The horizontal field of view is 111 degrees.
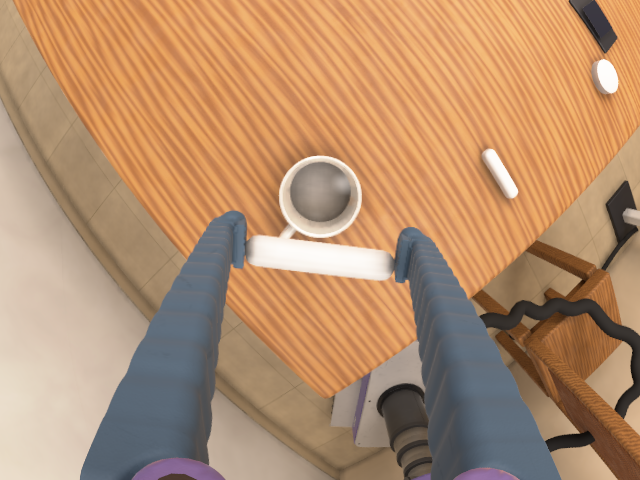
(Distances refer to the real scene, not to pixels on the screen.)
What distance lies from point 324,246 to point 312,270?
0.079 ft

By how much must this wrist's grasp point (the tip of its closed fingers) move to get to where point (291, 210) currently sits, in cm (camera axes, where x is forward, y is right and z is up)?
(14.1, -4.0, 4.4)

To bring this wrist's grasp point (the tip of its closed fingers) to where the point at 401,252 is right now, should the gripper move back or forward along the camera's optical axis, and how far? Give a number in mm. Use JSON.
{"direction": "back", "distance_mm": 36}

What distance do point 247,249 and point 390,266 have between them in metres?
0.129

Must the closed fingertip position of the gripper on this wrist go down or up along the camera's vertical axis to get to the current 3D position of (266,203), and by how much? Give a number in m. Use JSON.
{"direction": "up", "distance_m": 0.058}

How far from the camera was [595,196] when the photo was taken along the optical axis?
121.1 cm

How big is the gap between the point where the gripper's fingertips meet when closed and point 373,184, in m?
0.207

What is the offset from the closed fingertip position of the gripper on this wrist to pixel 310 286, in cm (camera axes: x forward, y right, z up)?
(20.8, -1.6, -6.8)

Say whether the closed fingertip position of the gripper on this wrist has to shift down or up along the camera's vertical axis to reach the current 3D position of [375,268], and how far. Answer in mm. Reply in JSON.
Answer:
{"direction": "down", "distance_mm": 21}

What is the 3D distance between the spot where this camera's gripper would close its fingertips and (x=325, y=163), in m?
0.196

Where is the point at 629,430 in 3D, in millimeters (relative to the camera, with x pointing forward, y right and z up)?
(377, 637, -392)

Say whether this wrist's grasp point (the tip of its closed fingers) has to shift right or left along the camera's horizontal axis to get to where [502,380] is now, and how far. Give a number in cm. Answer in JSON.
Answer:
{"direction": "right", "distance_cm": 5.3}

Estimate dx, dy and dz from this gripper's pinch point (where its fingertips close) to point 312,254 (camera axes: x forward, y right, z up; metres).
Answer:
(-0.016, -0.008, -0.008)

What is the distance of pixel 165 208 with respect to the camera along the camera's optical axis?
48.2cm

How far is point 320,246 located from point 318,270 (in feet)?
0.071

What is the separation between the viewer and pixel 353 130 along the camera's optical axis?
45.8cm

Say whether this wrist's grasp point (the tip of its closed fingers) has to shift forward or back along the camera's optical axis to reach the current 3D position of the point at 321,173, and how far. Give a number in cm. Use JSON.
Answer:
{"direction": "forward", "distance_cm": 16.3}

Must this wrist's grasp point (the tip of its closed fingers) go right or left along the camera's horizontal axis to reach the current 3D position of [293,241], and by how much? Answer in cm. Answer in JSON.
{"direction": "left", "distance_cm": 2.5}

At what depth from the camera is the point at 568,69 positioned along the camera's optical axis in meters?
0.423

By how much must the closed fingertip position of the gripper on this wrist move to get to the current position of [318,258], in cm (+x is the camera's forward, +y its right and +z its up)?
(-1.6, -0.3, -1.2)
